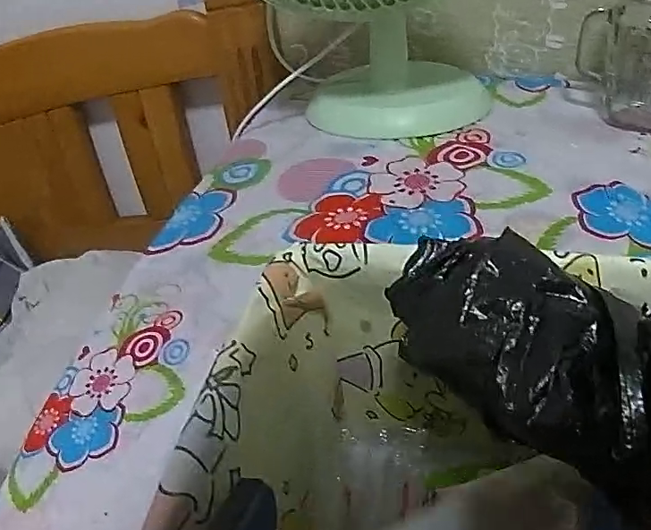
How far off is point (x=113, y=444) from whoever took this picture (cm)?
24.1
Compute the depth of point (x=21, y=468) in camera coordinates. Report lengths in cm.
23.5
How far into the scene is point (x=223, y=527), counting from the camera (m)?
0.092
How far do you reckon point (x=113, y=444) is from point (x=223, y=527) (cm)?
17.4
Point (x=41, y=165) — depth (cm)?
75.1
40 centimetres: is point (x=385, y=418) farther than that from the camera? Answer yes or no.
No
